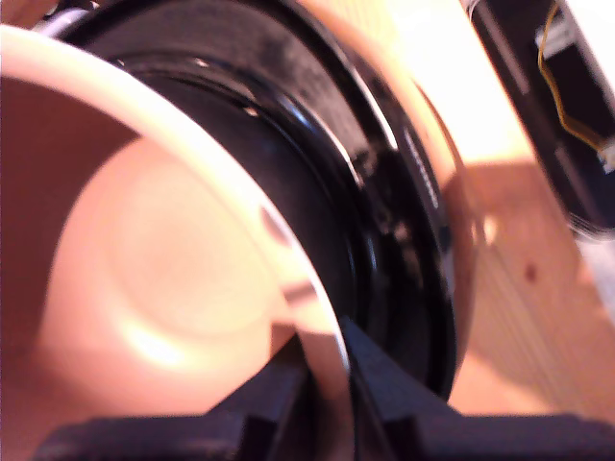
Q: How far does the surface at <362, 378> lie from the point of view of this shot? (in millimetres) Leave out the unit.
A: 93
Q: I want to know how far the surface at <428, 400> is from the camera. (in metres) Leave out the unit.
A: 0.084
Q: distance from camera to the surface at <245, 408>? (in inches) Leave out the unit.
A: 3.2
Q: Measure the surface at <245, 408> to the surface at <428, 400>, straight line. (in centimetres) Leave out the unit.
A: 3.5
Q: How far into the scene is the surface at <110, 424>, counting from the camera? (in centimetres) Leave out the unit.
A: 5.9
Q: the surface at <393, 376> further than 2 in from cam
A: Yes
